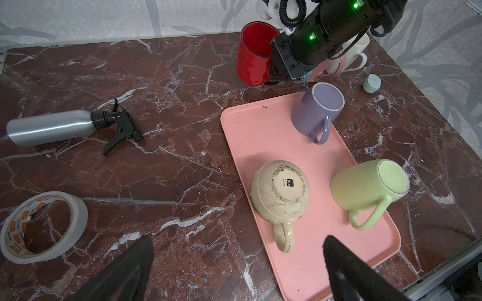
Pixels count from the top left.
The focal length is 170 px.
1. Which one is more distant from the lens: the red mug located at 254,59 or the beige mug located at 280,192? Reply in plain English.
In this photo, of the red mug located at 254,59 and the beige mug located at 280,192, the more distant one is the red mug.
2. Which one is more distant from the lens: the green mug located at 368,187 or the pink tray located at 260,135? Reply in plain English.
In this photo, of the green mug located at 368,187 and the pink tray located at 260,135, the more distant one is the pink tray.
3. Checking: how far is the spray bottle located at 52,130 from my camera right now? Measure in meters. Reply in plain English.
In camera coordinates, the spray bottle located at 52,130 has a depth of 0.296 meters.
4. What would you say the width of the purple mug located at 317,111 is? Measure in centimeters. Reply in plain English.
The purple mug located at 317,111 is roughly 8.0 centimeters across.
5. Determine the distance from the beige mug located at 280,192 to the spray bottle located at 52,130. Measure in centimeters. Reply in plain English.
The distance from the beige mug located at 280,192 to the spray bottle located at 52,130 is 40.3 centimeters.
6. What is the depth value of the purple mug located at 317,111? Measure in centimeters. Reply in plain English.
The depth of the purple mug located at 317,111 is 35.2 centimeters.
